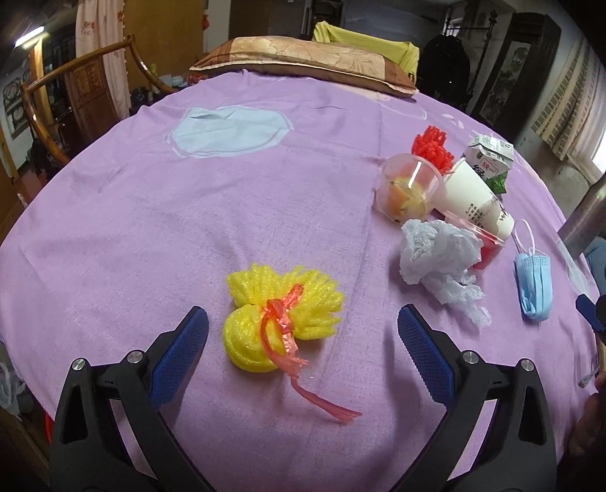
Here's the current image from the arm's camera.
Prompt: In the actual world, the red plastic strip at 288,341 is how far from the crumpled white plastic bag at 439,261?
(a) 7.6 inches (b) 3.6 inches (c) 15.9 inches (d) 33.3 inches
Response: b

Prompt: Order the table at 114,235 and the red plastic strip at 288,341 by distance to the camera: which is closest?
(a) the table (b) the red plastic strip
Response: b

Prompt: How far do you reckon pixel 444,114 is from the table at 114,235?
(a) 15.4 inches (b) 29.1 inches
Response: b

